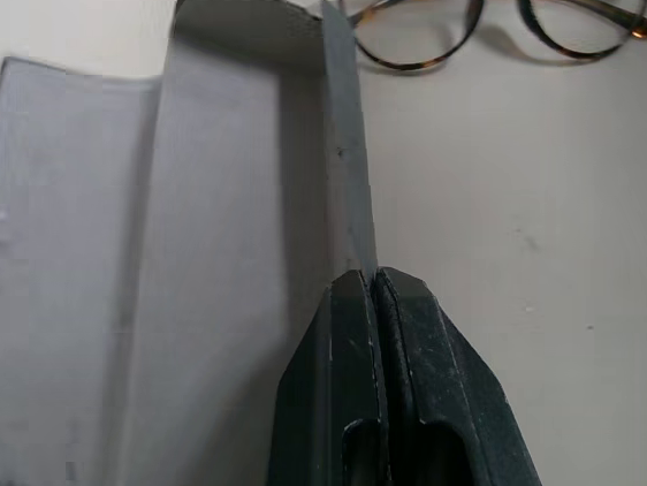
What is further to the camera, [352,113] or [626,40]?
[626,40]

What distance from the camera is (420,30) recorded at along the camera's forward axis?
170 millimetres

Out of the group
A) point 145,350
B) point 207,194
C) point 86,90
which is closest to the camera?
point 145,350

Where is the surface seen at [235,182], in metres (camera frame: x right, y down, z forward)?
(-0.024, -0.016, 0.124)

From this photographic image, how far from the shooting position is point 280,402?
0.204 ft

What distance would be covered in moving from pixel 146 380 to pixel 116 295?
0.100 ft

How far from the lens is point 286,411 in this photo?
0.061 metres

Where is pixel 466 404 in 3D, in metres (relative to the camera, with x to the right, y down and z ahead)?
(0.019, 0.022, 0.060)

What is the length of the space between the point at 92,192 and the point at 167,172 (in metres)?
0.028

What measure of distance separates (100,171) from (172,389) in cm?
7.6

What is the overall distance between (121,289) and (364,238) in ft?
0.219

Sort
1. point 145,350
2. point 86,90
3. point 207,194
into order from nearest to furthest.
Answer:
point 145,350 < point 207,194 < point 86,90

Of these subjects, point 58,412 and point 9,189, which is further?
point 9,189

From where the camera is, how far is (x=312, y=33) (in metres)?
0.132

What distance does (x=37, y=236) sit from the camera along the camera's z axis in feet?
0.421

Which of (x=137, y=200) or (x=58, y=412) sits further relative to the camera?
(x=137, y=200)

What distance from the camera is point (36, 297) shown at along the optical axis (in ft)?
0.393

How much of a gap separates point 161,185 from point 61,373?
0.053 metres

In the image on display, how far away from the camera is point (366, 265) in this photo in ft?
0.297

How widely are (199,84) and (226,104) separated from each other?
0.011 m

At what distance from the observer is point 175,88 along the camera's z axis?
0.445ft

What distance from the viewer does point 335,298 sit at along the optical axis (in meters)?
0.077

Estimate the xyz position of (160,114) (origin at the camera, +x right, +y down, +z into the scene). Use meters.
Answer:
(-0.047, -0.037, 0.132)
